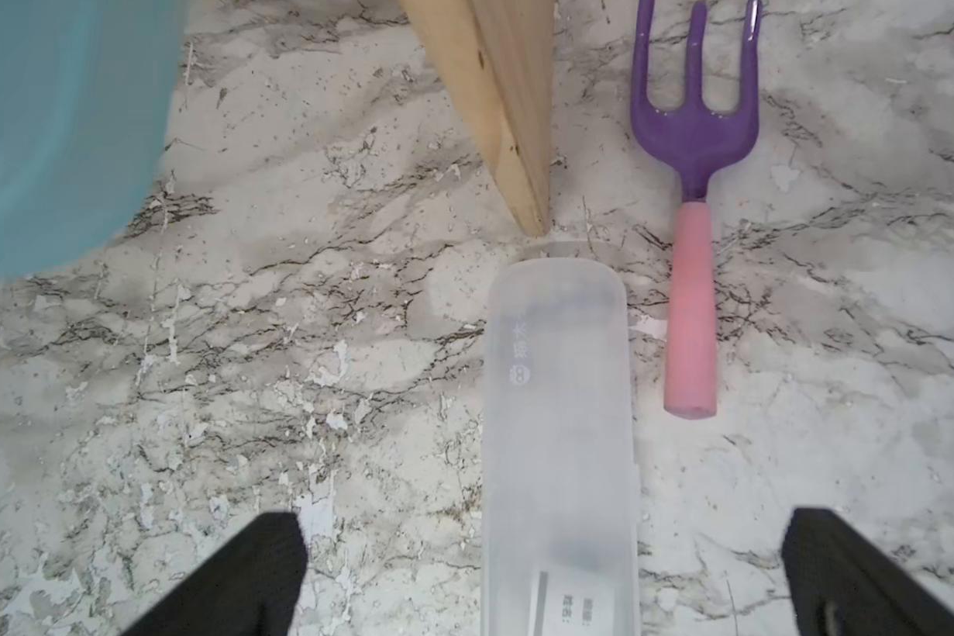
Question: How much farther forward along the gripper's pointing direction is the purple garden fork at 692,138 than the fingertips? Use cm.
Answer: 22.2 cm forward.

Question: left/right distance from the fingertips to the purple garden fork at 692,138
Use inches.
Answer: Something like 3.3 in to the right.

